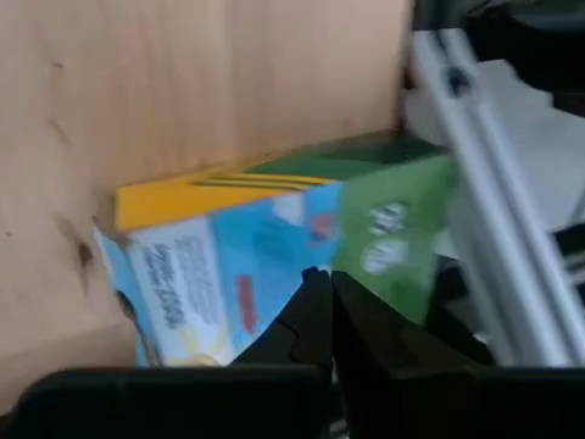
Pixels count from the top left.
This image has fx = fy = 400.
Q1. Estimate depth: the point at column 17, row 223. Answer in cm.
A1. 10.2 cm

Q2. Depth reading at the point at column 150, row 59 (cm)?
A2. 9.8 cm

Q3. Can you measure the point at column 316, row 176 to the point at column 17, row 223 (cm)?
A3. 8.0 cm

